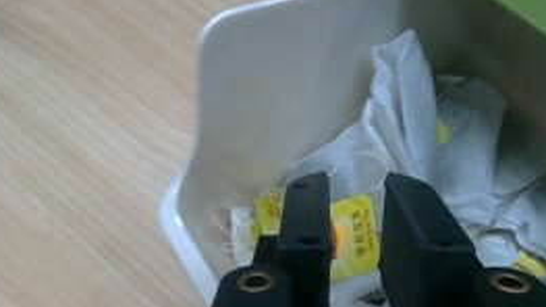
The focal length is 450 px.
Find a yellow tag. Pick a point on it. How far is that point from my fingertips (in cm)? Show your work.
Where the fingertips would meet: at (346, 218), depth ≈ 11.2 cm
Yellow tag: at (356, 258), depth ≈ 15.0 cm
Forward = object depth − fingertip depth = 15.0 − 11.2 = 3.8 cm
Right of the fingertips ≈ 0.6 cm
Down from the fingertips ≈ 1.5 cm
Distance = √(forward² + right² + down²) = √(3.8² + 0.6² + 1.5²) = 4.1 cm
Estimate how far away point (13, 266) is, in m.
0.185
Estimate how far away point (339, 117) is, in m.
0.171
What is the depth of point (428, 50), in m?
0.169
